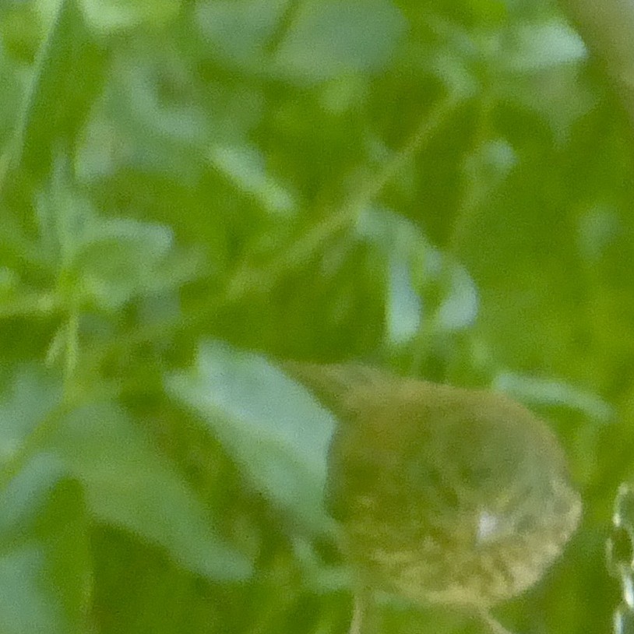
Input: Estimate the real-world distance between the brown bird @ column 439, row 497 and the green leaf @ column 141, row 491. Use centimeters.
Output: About 6.3 centimeters
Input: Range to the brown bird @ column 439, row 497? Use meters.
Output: About 0.529 meters
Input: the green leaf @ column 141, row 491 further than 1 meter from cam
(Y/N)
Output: N
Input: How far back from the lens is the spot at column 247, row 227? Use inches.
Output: About 20.9 inches
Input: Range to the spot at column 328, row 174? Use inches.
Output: About 23.7 inches
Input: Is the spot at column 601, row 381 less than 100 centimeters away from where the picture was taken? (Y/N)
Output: Y
